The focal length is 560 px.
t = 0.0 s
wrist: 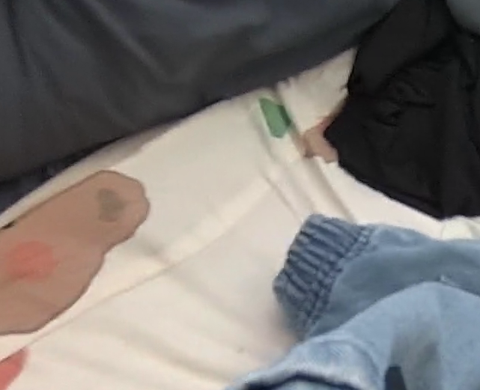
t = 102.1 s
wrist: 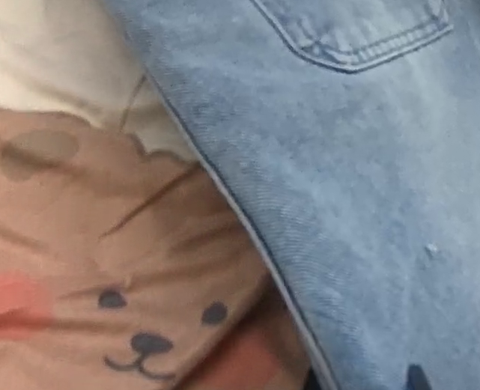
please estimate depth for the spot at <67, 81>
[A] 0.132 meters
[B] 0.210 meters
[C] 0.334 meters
B
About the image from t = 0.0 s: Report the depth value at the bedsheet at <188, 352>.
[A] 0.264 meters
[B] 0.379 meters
B
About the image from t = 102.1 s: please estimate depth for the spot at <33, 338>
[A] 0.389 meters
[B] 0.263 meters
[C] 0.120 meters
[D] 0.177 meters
D
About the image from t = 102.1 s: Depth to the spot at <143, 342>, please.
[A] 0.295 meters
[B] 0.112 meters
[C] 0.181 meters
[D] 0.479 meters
C
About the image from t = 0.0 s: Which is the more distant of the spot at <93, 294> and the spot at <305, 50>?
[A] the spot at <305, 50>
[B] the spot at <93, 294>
A
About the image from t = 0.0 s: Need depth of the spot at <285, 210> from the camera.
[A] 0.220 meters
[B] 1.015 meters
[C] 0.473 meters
C
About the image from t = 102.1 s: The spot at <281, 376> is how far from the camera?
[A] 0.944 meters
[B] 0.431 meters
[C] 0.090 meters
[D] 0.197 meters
D
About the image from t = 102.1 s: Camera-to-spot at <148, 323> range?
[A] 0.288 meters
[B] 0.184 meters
B
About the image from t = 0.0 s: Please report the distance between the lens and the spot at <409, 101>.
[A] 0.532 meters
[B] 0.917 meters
A
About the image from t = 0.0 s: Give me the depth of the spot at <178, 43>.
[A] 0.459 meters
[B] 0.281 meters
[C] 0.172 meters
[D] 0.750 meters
A
